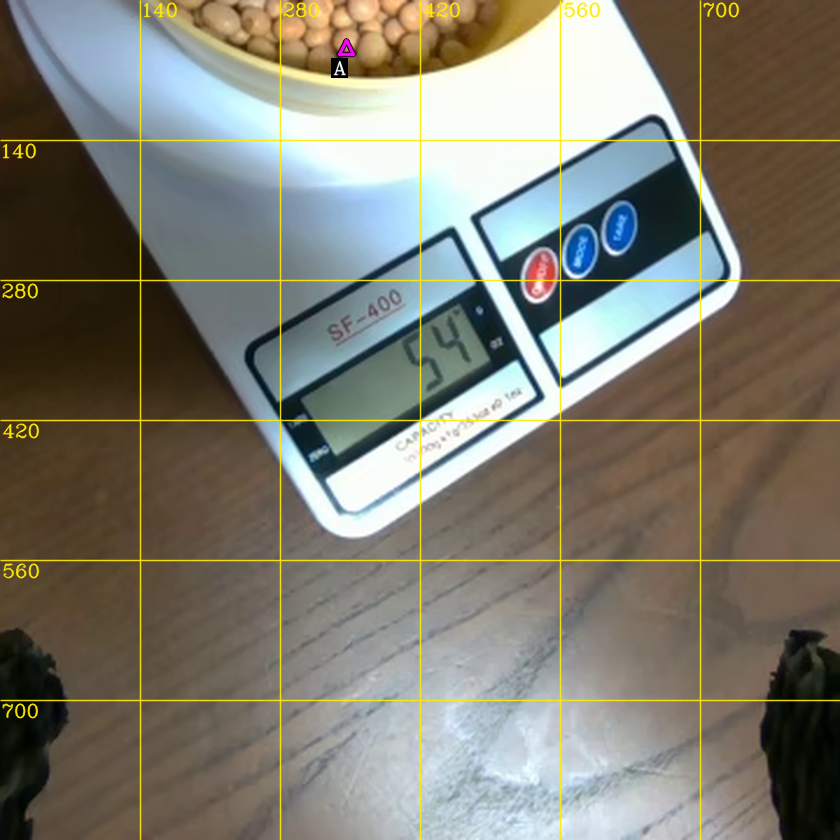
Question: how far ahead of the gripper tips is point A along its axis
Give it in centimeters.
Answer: Approx. 12.6cm.

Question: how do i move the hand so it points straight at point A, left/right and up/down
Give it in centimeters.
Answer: 1.7cm to the left, 7.3cm up.

